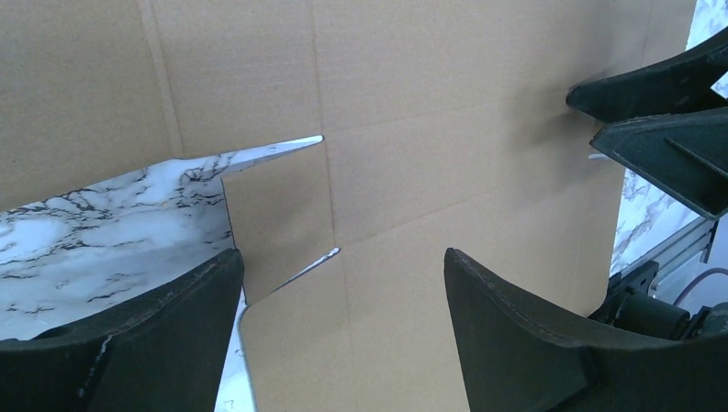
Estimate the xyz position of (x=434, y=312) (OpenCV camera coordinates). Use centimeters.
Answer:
(4.8, 7.2, 26.8)

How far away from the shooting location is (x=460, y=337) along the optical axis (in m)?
0.127

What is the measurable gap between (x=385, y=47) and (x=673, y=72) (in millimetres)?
215

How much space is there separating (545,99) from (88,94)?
0.879ft

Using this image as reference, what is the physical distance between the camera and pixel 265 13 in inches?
6.06

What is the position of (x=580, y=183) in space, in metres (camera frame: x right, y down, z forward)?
(0.188, -0.020, 0.343)

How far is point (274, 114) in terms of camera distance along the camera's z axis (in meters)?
0.167

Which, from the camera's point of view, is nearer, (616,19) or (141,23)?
(141,23)

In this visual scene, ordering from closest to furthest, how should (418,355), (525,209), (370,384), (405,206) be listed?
(405,206)
(370,384)
(418,355)
(525,209)

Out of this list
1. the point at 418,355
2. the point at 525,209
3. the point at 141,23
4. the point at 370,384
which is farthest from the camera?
the point at 525,209

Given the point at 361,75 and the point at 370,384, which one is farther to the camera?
the point at 370,384

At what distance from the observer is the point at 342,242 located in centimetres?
20.6

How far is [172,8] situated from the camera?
0.135m

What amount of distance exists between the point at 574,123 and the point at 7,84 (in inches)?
13.14

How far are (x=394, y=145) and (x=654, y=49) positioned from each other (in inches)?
12.19

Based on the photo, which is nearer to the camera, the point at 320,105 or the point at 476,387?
the point at 476,387

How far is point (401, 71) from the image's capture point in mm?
199

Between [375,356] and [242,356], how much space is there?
0.089m

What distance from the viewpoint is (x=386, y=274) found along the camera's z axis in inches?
9.10

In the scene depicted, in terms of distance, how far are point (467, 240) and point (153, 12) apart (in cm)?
21.5

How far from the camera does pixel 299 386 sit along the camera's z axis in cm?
21.5

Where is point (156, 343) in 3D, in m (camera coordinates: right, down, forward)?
(-0.044, 0.029, 0.084)

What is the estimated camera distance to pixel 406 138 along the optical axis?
0.697ft
